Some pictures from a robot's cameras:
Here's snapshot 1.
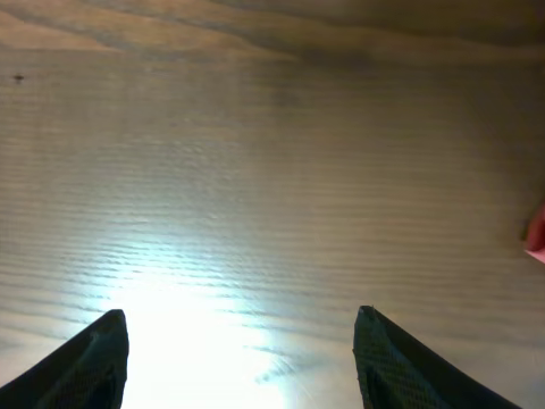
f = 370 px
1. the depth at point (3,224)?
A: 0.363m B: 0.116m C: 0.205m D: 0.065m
C
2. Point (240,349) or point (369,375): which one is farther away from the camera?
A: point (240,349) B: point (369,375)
A
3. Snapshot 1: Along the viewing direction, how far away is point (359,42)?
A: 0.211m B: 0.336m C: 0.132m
A
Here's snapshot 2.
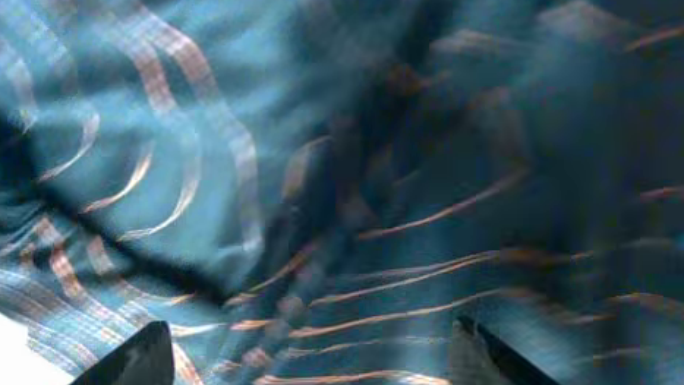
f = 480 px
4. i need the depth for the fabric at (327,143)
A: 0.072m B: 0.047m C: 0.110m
C
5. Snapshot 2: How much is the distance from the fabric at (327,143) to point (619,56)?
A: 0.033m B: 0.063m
B
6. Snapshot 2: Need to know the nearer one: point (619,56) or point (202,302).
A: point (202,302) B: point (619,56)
B
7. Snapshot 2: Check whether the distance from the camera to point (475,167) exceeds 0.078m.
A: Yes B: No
A
